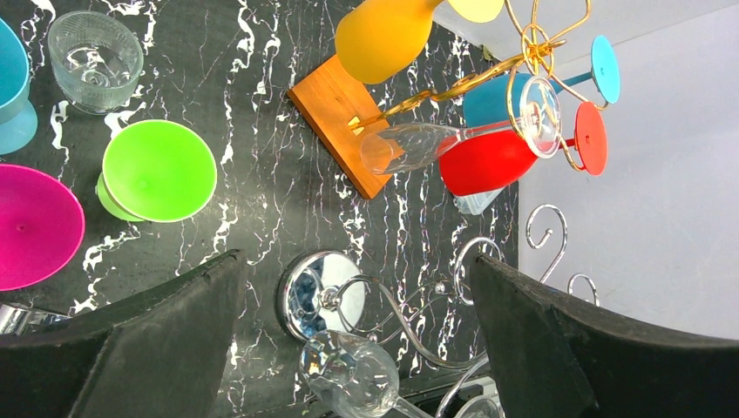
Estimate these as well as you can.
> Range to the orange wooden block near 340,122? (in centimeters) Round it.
Approx. 59 cm
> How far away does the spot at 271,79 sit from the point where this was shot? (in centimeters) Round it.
Approx. 54 cm
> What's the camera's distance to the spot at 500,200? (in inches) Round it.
Approx. 35 in
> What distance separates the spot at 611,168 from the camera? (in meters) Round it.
Approx. 0.80 m
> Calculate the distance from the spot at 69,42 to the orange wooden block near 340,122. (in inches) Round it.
Approx. 13 in
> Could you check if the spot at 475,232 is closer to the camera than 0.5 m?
No
